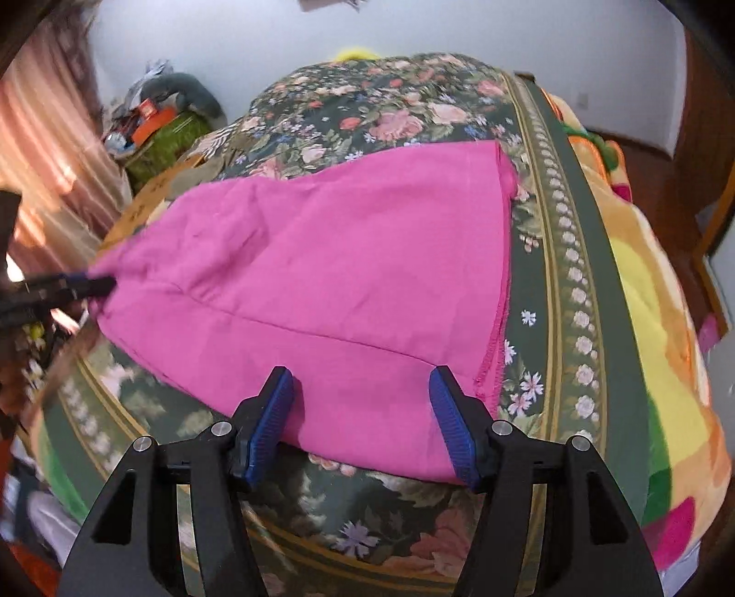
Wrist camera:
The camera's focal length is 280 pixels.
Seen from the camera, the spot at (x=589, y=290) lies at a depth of 14.0cm.
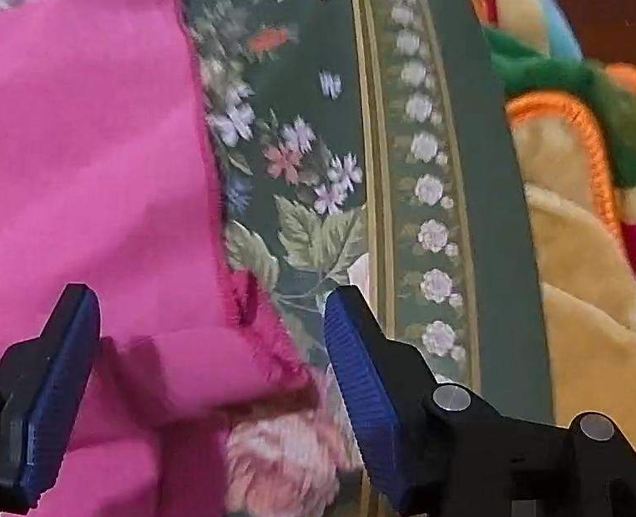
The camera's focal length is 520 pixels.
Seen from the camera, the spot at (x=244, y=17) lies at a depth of 23.3cm.
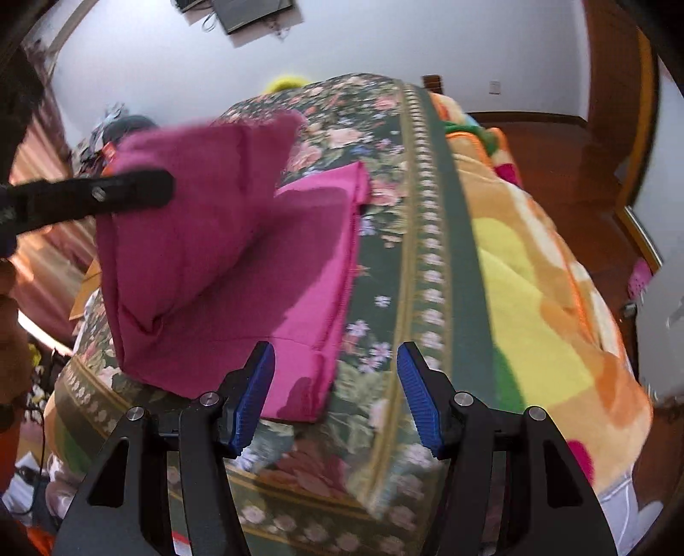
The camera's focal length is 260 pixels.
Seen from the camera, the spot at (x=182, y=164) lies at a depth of 12.1cm.
